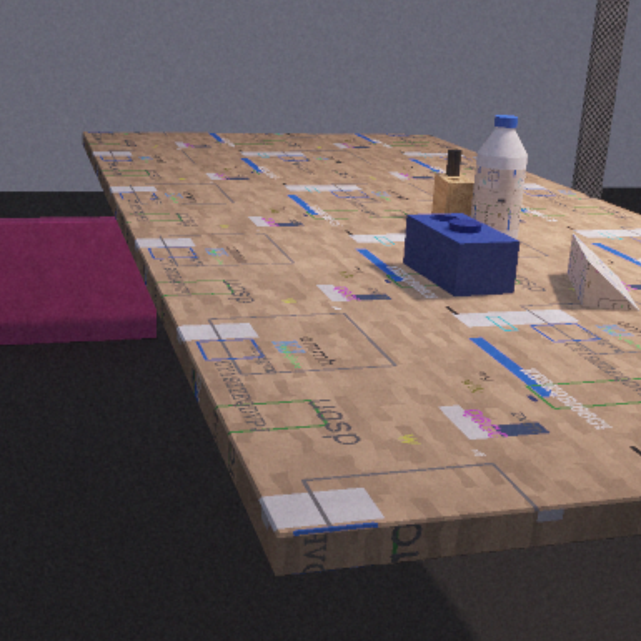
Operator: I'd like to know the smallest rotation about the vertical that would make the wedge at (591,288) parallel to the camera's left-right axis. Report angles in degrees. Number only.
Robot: 83
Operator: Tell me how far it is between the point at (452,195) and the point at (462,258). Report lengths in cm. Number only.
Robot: 33
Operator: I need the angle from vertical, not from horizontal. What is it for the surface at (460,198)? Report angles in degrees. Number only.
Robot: 0
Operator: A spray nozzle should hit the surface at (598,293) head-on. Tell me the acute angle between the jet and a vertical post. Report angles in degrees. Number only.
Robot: 90
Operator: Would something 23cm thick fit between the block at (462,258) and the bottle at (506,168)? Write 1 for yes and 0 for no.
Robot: 0
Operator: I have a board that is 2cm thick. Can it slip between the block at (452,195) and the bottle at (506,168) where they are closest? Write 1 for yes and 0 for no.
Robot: 0
